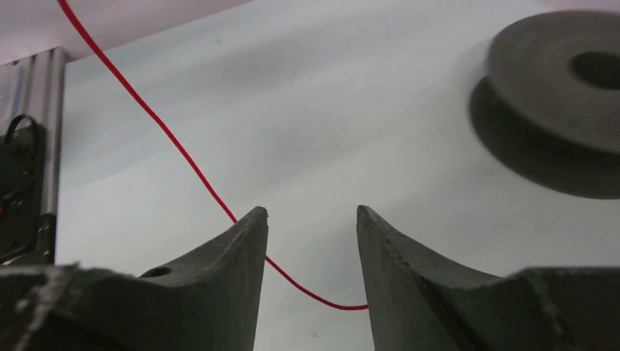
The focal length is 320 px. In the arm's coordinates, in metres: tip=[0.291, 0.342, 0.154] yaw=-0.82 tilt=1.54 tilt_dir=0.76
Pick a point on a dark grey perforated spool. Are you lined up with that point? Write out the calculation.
Dark grey perforated spool: at (554, 51)
Going straight down, the gripper lands at: (330, 299)
Offset right in the image ≈ 0.229 m
Offset up in the image ≈ 0.205 m
Image right, in the arm's axes = (cos(yaw), sin(yaw)) = (cos(-0.82), sin(-0.82)) = (0.682, -0.731)
Image up, in the arm's axes = (-sin(yaw), cos(yaw)) = (0.731, 0.682)
Move = offset right × image right + offset up × image up = 0.229 × (0.682, -0.731) + 0.205 × (0.731, 0.682) = (0.306, -0.028) m
Goal = tip + move = (0.291, 0.342) + (0.306, -0.028) = (0.597, 0.314) m
Distance to move = √(0.306² + (-0.028)²) = 0.307 m
Lined up (within 0.02 m)? 0.307 ≥ 0.02, so no
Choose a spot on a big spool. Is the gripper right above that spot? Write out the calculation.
Big spool: at (545, 102)
Going straight down, the gripper lands at: (330, 299)
Offset right in the image ≈ 0.195 m
Offset up in the image ≈ 0.138 m
Image right, in the arm's axes = (cos(yaw), sin(yaw)) = (cos(-0.82), sin(-0.82)) = (0.682, -0.731)
Image up, in the arm's axes = (-sin(yaw), cos(yaw)) = (0.731, 0.682)
Move = offset right × image right + offset up × image up = 0.195 × (0.682, -0.731) + 0.138 × (0.731, 0.682) = (0.234, -0.048) m
Goal = tip + move = (0.291, 0.342) + (0.234, -0.048) = (0.525, 0.294) m
Distance to move = √(0.234² + (-0.048)²) = 0.239 m
Lined up (within 0.02 m)? 0.239 ≥ 0.02, so no
